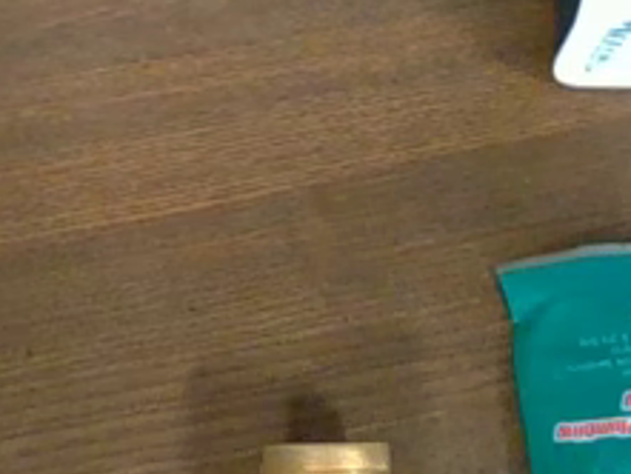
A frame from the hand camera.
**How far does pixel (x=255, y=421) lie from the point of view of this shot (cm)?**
37.1 cm

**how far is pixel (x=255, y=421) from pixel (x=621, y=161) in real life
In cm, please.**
19.2 cm

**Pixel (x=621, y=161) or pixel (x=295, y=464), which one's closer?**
pixel (x=295, y=464)

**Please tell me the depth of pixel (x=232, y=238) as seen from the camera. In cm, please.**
38.7 cm

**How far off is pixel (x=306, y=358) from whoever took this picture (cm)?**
37.8 cm

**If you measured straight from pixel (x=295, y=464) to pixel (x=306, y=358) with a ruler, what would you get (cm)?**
5.9 cm

